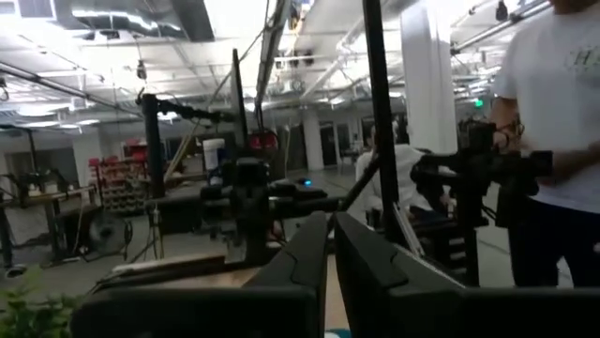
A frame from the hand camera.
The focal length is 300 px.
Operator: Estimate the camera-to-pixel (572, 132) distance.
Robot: Roughly 70.4 cm
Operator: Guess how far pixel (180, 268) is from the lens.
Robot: Roughly 74.9 cm
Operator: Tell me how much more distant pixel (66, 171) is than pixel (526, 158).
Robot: Roughly 366.0 cm
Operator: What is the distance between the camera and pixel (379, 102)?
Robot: Roughly 73.9 cm
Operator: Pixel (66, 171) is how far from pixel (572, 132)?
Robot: Roughly 547.6 cm
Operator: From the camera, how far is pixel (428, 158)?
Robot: Roughly 103.0 cm
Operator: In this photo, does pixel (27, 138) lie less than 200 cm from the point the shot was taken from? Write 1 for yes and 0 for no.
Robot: 0
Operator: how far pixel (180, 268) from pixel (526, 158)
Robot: Roughly 87.2 cm
